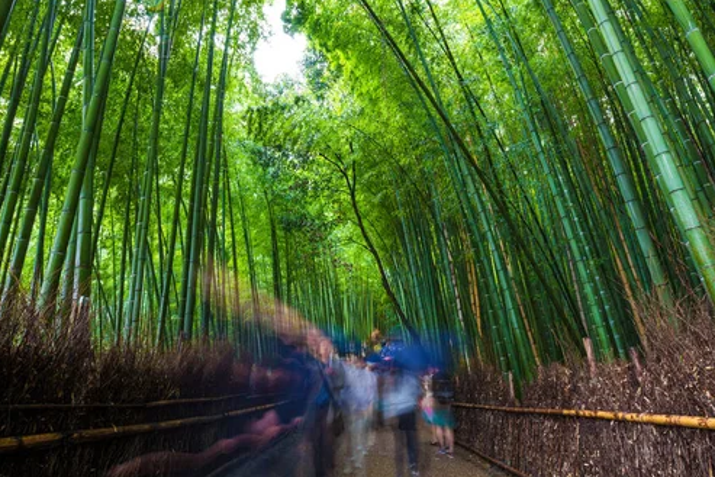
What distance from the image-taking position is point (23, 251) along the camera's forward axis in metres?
2.37

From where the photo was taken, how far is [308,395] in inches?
147

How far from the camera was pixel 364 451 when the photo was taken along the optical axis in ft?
17.1

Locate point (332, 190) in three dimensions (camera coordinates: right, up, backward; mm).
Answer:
(-360, 717, -7404)

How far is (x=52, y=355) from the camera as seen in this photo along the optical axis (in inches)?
71.6

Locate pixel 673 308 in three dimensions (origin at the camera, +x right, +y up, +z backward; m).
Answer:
(1.19, -0.26, -1.84)

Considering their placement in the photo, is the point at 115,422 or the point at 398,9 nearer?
the point at 115,422

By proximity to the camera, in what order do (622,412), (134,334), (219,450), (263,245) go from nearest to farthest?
1. (622,412)
2. (134,334)
3. (219,450)
4. (263,245)

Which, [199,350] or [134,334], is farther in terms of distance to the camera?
[199,350]

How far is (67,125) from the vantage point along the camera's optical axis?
4609 millimetres

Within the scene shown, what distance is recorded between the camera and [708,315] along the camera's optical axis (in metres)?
1.57

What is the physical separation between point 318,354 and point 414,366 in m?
3.70

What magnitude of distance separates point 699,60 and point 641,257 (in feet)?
4.26

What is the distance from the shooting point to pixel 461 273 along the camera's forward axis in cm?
569

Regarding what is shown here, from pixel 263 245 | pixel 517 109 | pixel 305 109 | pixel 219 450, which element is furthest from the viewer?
pixel 263 245

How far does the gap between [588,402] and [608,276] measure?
2.51 feet

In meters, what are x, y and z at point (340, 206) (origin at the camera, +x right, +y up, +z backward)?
(-0.27, 0.51, -7.92)

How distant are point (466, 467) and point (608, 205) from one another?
2388 mm

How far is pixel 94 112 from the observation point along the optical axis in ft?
8.07

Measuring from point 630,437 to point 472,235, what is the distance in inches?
90.5

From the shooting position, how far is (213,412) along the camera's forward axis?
4151 mm

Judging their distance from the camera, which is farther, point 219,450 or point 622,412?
point 219,450

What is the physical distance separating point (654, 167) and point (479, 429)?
327 centimetres
